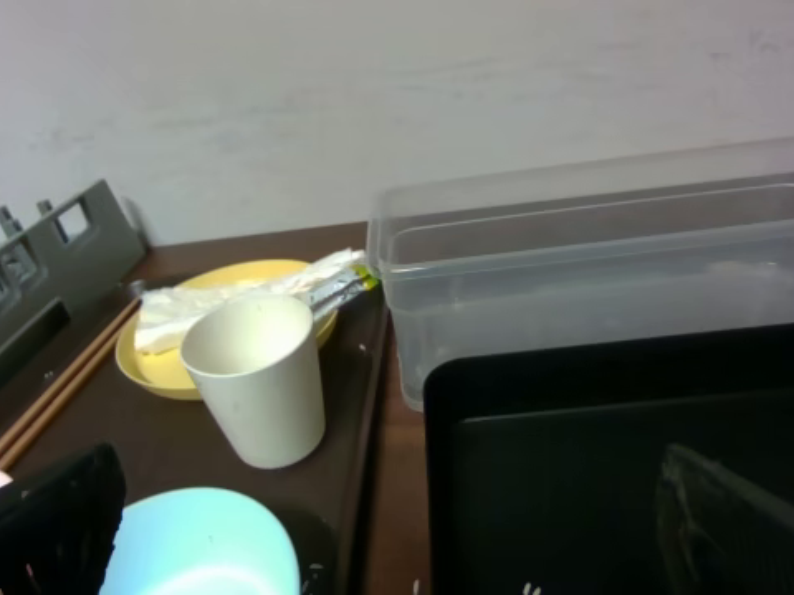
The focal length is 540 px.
Vertical direction in the photo, the black tray at pixel (556,422) to the light blue bowl at pixel (199,542): down.
from the camera's view, the white cup is, relative to the black tray at pixel (556,422), on the left.
The light blue bowl at pixel (199,542) is out of line with the gripper, and to fix that it must be moved in the image to the right.
